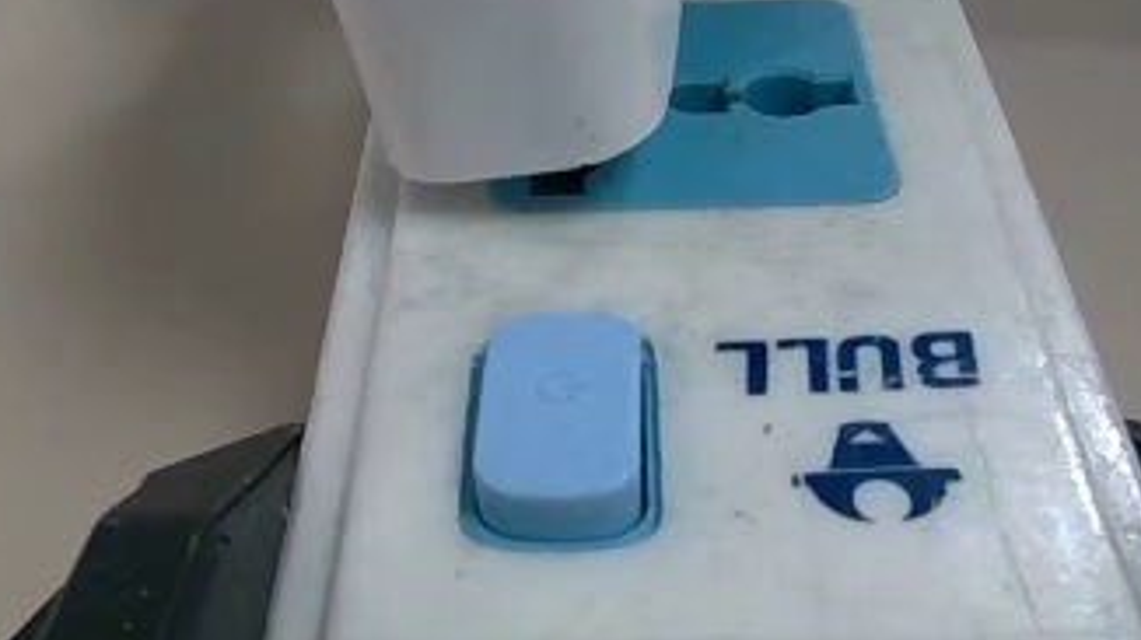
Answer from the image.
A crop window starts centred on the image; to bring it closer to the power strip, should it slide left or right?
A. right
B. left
A. right
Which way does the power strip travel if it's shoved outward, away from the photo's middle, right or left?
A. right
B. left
A. right
